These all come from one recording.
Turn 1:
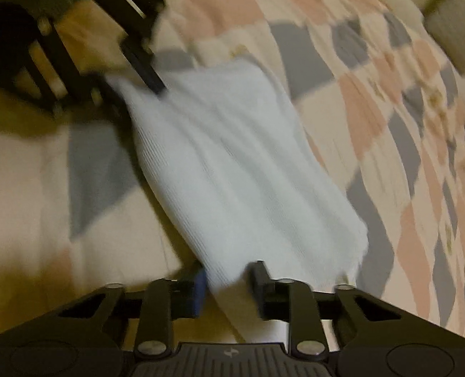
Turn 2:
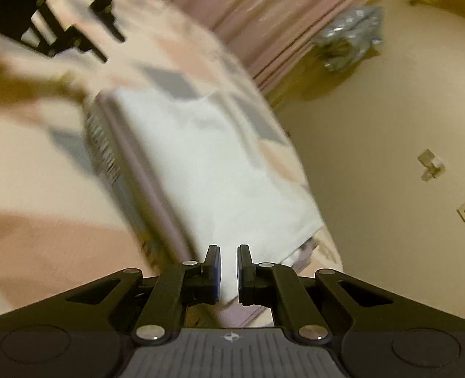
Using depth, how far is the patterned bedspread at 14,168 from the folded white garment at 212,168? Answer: 20.1cm
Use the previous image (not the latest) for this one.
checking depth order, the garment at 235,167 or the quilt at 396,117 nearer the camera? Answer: The garment
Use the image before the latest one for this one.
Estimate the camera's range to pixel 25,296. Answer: 10.3cm
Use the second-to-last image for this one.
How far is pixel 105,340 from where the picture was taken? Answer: 5.2cm
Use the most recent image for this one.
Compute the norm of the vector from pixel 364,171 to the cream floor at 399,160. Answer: 21.0cm
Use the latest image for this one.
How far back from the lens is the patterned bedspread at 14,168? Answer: 17.2cm
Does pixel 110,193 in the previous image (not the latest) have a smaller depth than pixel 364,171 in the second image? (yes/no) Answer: Yes
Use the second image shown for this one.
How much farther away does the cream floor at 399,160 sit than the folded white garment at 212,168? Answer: 91.3cm
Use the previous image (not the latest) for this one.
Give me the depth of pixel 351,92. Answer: 38.9cm
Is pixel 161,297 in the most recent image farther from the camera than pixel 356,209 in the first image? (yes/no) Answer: No
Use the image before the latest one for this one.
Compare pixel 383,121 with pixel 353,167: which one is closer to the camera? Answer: Pixel 353,167
